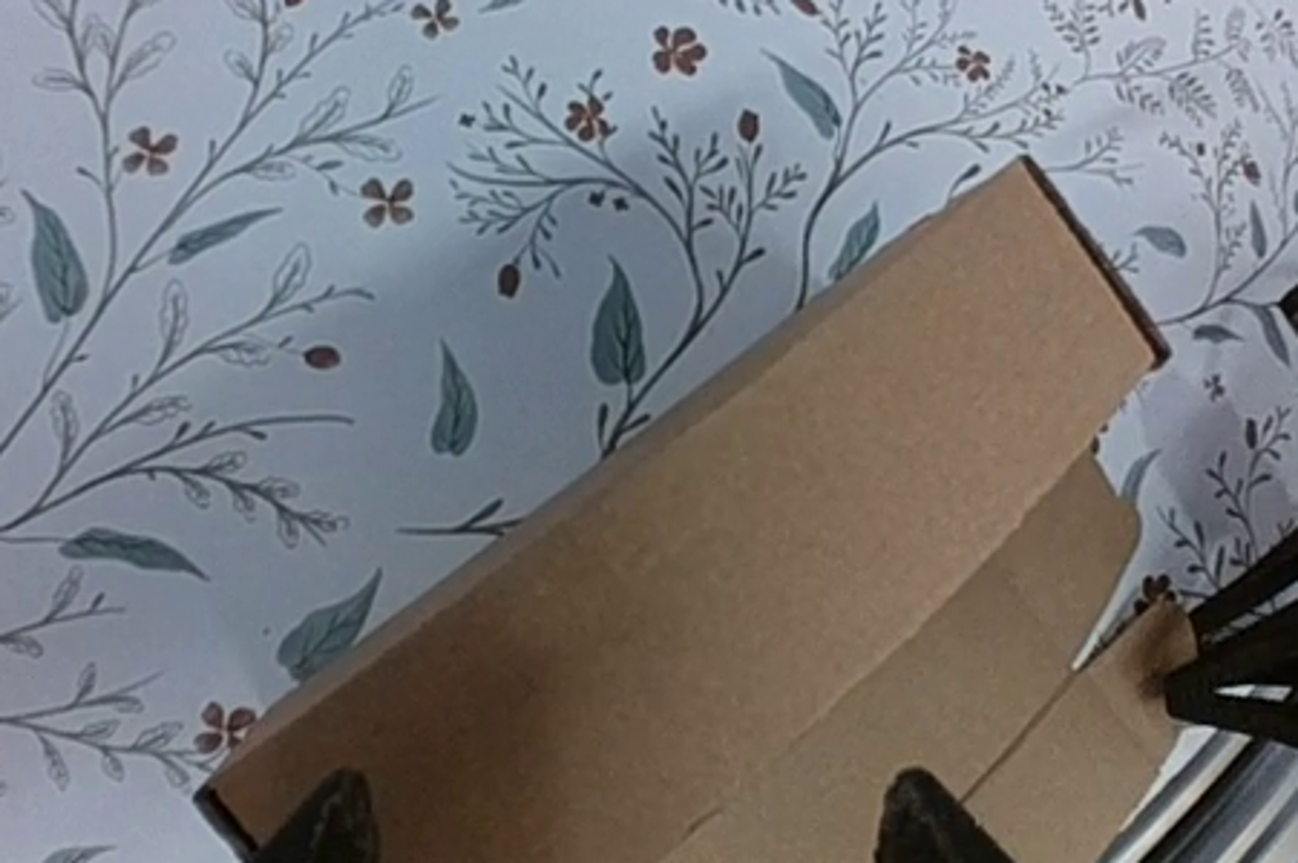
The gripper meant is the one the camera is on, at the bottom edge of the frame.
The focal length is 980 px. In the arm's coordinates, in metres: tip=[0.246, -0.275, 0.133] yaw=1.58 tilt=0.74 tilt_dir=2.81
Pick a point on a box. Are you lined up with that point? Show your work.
Box: at (631, 737)
Where the gripper would land, going straight down: (553, 762)
Offset right in the picture ≈ 0.011 m
Offset up in the picture ≈ 0.003 m
Picture right, in the arm's axes = (cos(yaw), sin(yaw)) = (cos(1.58), sin(1.58)) = (-0.009, 1.000)
Picture up, in the arm's axes = (-sin(yaw), cos(yaw)) = (-1.000, -0.009)
Move = offset right × picture right + offset up × picture up = 0.011 × (-0.009, 1.000) + 0.003 × (-1.000, -0.009) = (-0.003, 0.011) m
New position = tip + move = (0.246, -0.275) + (-0.003, 0.011) = (0.243, -0.264) m
Distance to move = √((-0.003)² + 0.011²) = 0.011 m
Lined up (within 0.02 m)? 0.011 < 0.02, so yes
